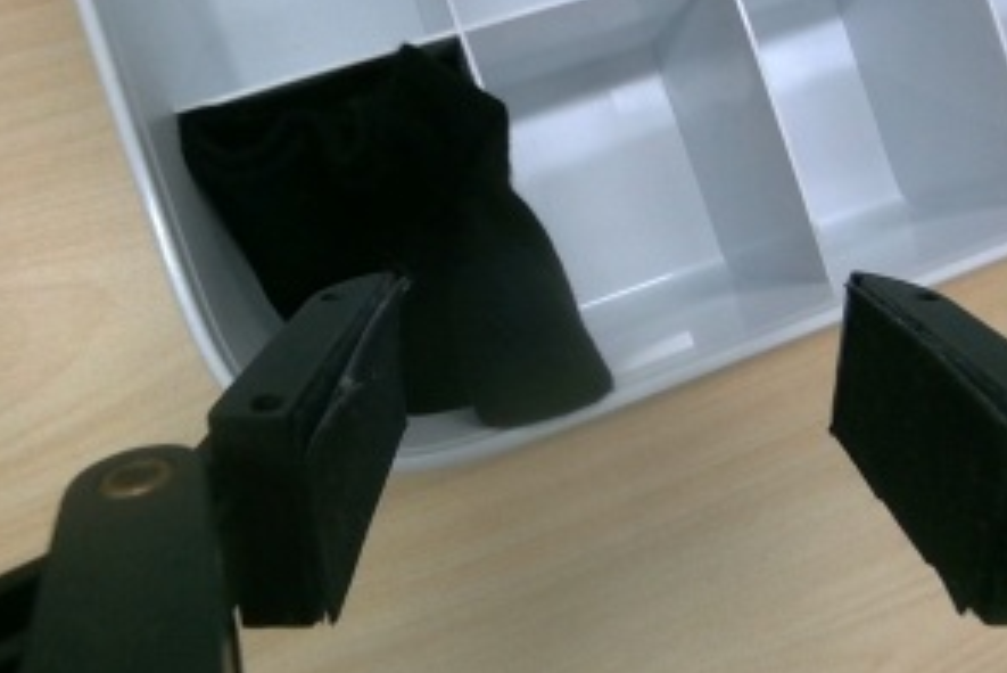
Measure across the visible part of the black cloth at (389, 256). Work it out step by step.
Actual size ~ 5.8 cm
Edge pixels: (273, 302), (525, 204)
Size in pixels = sqrt((525 - 273)**2 + (302 - 204)**2) = 270 px
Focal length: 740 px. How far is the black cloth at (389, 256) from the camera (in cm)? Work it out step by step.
Distance = focal length * actual size / size in pixels = 740 * 5.8 / 270 = 15.9 cm
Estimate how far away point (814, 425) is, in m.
0.23
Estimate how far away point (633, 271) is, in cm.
21.1
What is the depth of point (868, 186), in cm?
22.5
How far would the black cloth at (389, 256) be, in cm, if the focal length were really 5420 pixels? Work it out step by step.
Distance = focal length * actual size / size in pixels = 5420 * 5.8 / 270 = 116.4 cm
